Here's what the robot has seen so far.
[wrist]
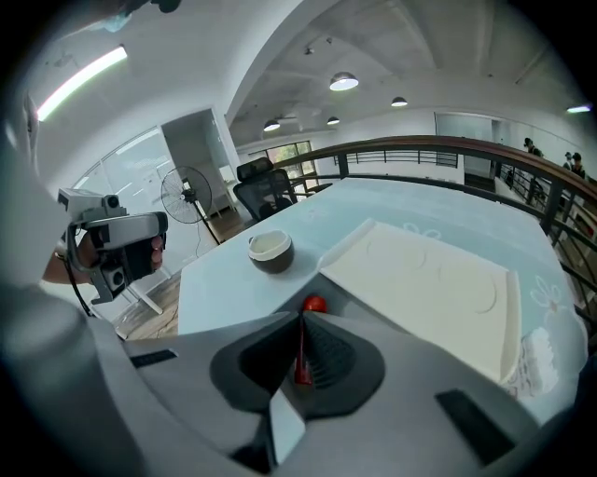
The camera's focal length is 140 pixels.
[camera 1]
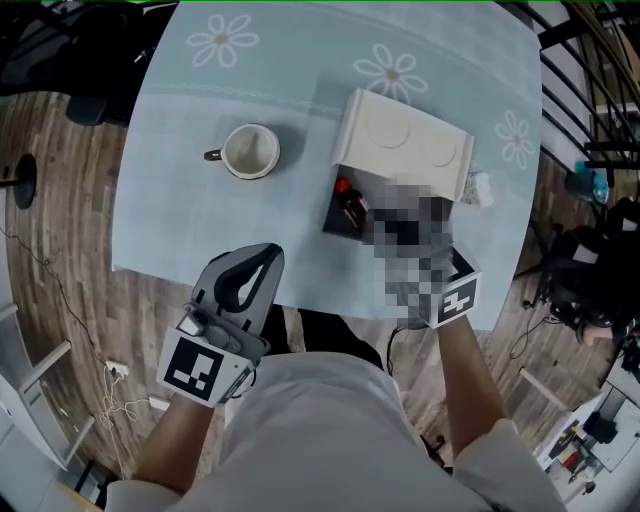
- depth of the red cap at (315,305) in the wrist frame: 7 in
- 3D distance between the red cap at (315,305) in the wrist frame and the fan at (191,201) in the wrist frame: 82 in
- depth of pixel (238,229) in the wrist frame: 113 in
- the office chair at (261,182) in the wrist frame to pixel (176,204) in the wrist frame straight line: 60 in
